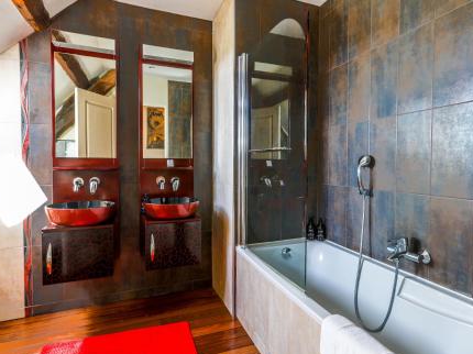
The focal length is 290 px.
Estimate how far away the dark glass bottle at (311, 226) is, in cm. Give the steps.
Opposite edges: (311, 216), (311, 240)
Real size ≈ 21.1 cm
Size in the image = 240 − 216 = 24 px
Distance = focal length × real size / size in the image = 290 × 21.1 / 24 = 255.0 cm
